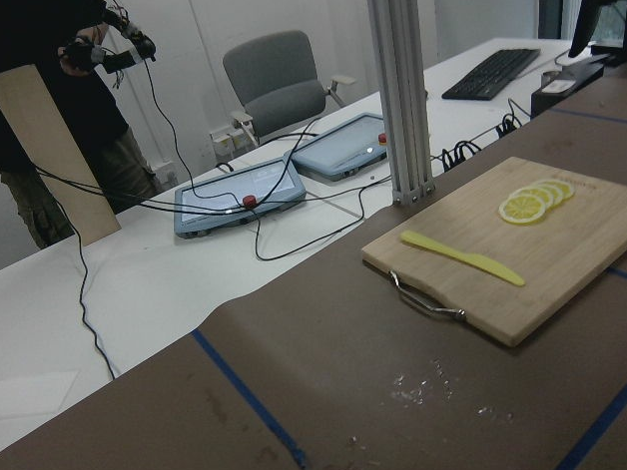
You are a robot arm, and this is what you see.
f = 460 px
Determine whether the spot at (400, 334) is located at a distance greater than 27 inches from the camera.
Nope.

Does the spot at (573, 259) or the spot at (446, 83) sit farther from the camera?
The spot at (446, 83).

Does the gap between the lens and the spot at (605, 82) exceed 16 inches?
Yep.

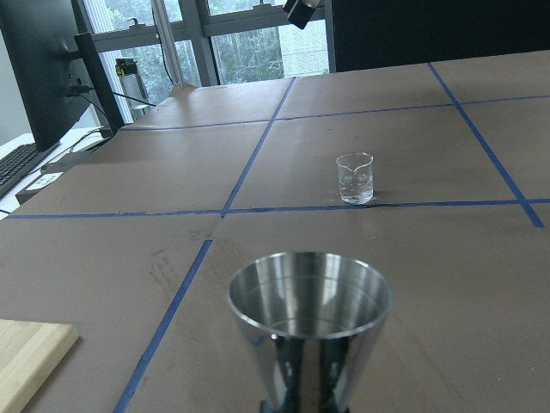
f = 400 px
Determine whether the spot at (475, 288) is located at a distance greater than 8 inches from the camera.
Yep.

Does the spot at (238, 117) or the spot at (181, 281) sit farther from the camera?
The spot at (238, 117).

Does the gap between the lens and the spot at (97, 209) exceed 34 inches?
Nope.

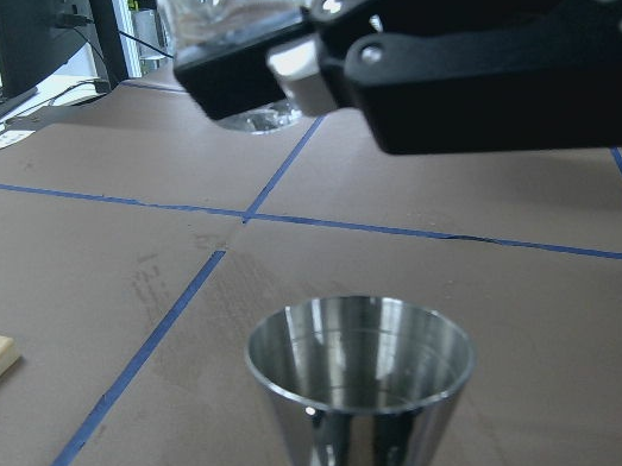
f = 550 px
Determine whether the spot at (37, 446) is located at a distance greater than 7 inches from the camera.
Yep.

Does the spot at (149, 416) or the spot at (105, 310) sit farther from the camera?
The spot at (105, 310).

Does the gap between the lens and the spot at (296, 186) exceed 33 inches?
Nope.

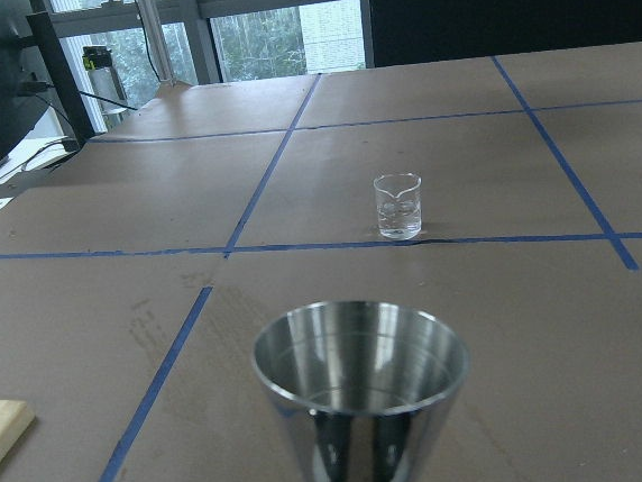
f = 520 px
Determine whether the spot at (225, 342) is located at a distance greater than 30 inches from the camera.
Nope.

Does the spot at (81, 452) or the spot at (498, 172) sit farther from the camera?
The spot at (498, 172).

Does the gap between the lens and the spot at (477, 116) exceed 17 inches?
Yep.

